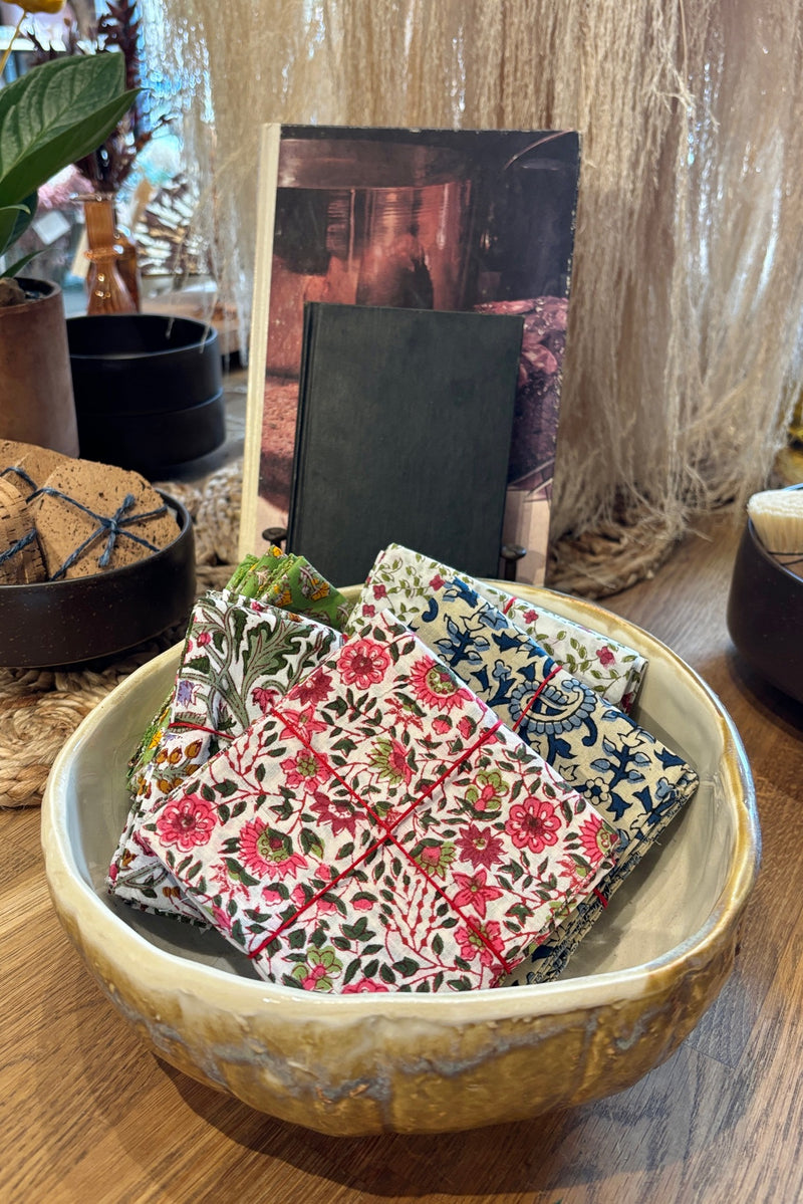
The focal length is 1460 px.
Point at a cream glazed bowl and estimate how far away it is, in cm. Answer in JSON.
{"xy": [423, 1030], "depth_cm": 52.8}
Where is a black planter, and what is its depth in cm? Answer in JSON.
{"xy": [146, 391], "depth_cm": 109.6}
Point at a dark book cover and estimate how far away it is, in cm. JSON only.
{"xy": [413, 261], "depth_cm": 90.4}
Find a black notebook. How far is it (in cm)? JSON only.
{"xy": [403, 437], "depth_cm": 87.8}
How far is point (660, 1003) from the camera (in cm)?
54.1
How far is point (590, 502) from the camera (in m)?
1.062
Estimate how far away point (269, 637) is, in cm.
65.3
